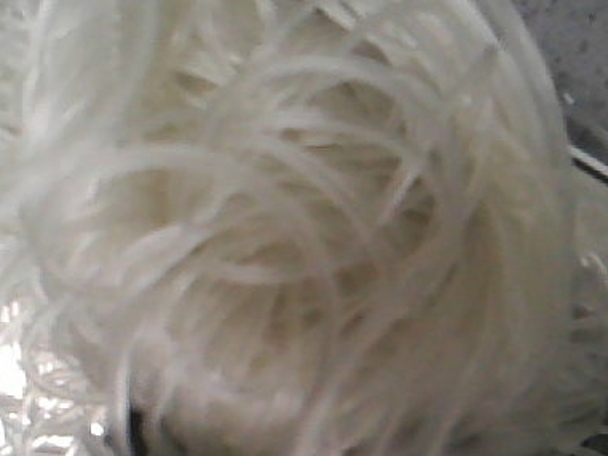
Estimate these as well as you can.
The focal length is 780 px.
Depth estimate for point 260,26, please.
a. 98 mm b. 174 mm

a

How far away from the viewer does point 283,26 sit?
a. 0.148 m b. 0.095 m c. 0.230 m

b

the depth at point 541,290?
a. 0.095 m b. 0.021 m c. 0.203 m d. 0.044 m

a

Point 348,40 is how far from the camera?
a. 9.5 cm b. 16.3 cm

a

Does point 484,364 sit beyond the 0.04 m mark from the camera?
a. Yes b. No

a

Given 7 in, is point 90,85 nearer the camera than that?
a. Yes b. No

a

